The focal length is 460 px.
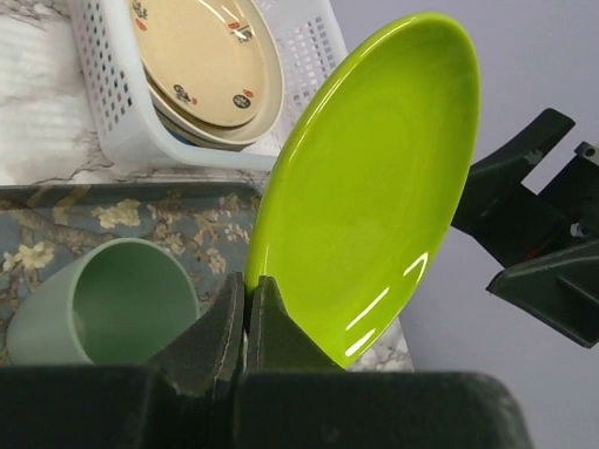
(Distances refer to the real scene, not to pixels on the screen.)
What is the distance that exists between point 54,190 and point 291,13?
1.337 ft

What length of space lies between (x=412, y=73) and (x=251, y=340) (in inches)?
5.12

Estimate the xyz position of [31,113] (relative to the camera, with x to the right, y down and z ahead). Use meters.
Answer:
(-0.199, -0.083, 0.330)

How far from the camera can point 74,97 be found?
36.3 centimetres

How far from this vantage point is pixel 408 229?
0.779 feet

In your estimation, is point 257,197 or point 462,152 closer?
point 462,152

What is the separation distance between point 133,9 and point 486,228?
0.31m

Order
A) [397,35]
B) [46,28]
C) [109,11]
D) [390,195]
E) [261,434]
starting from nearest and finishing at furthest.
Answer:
[261,434]
[397,35]
[390,195]
[109,11]
[46,28]

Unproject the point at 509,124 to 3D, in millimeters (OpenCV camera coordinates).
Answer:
(298, -142, 672)

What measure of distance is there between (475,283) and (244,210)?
40.2 cm

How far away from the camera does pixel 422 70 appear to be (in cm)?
18.1

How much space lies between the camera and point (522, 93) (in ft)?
2.17

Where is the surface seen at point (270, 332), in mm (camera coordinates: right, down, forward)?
(-6, 23, 97)

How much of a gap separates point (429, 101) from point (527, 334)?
0.59 m

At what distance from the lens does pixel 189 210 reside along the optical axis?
426 mm

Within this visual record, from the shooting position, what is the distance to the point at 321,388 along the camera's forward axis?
0.110 ft

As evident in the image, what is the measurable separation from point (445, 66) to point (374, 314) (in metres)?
0.12

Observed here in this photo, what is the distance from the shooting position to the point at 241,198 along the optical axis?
49.3 centimetres

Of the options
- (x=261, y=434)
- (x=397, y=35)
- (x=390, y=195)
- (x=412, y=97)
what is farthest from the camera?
(x=390, y=195)

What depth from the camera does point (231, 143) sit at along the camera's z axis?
403mm

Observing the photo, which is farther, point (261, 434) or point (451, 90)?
point (451, 90)

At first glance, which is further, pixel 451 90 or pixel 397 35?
pixel 451 90

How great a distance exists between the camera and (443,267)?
733mm
